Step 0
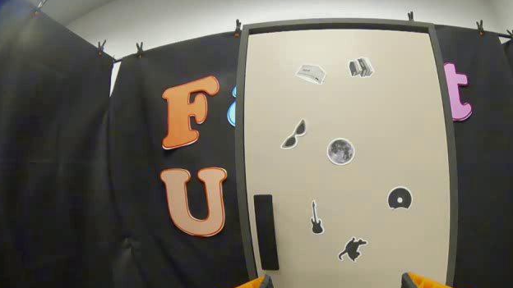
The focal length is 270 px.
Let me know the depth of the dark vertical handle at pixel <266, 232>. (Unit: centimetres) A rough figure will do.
40 cm from the camera.

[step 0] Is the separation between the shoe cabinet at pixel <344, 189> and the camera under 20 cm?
No

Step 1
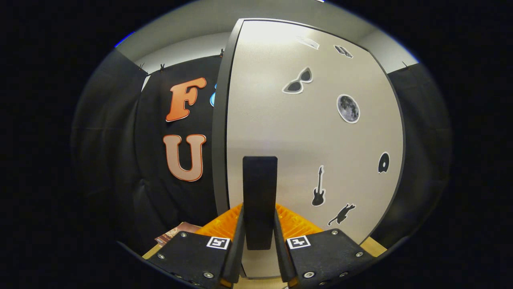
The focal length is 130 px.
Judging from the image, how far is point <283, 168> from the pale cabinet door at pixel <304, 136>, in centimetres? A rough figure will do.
5 cm or so.

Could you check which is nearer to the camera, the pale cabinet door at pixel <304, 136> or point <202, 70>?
The pale cabinet door at pixel <304, 136> is closer to the camera.

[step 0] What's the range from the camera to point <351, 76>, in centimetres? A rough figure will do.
Depth: 42 cm.

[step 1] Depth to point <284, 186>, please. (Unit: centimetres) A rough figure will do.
It's roughly 15 cm from the lens.

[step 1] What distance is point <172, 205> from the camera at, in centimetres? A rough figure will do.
The camera is 65 cm from point <172, 205>.

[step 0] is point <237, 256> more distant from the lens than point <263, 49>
Yes

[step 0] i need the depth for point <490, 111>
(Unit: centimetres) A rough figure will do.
Its depth is about 76 cm.

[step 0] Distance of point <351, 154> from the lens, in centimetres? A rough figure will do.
About 41 cm from the camera.

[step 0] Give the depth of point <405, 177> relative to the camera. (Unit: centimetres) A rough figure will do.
I'd estimate 38 cm.

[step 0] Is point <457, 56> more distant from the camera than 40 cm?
Yes

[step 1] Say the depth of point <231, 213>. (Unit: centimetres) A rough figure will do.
The depth is 11 cm.

